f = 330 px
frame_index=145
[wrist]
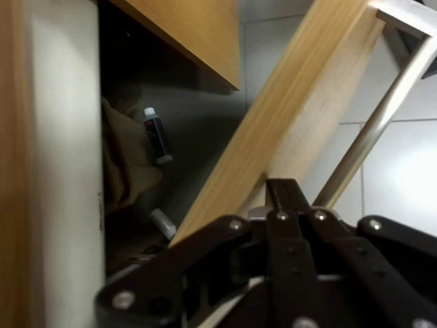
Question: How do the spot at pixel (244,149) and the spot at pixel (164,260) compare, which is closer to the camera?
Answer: The spot at pixel (164,260).

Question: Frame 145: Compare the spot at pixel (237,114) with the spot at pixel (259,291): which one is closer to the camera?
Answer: The spot at pixel (259,291).

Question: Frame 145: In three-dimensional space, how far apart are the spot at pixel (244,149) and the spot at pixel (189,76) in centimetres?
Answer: 88.0 centimetres.

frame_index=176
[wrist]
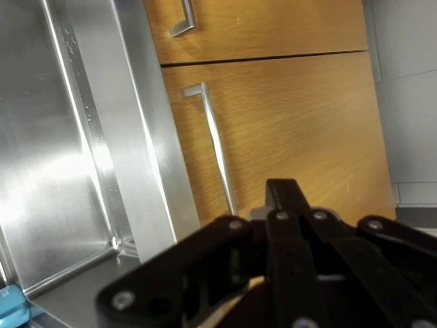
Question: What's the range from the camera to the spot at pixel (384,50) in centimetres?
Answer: 91.0 centimetres.

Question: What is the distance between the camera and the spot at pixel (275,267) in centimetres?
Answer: 9.1 centimetres.

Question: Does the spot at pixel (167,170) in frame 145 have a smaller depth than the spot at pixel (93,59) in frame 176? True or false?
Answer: False.

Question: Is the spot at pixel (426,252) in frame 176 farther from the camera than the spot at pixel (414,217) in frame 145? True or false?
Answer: False.

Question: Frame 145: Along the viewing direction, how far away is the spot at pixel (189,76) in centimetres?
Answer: 101.4 centimetres.

